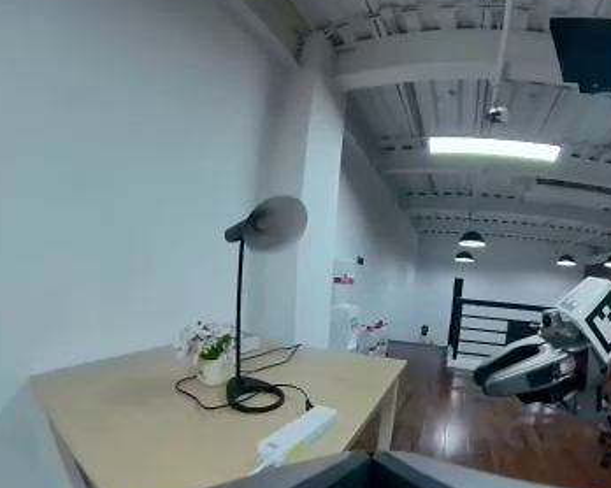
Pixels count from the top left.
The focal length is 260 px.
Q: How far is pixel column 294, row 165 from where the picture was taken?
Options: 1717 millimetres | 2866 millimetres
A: 1717 millimetres
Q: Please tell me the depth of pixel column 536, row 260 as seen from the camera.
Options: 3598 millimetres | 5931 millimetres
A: 3598 millimetres
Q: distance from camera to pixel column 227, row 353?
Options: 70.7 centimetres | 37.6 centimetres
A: 70.7 centimetres
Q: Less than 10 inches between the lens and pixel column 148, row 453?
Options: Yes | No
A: No
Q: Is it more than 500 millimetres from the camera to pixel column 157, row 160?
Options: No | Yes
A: Yes
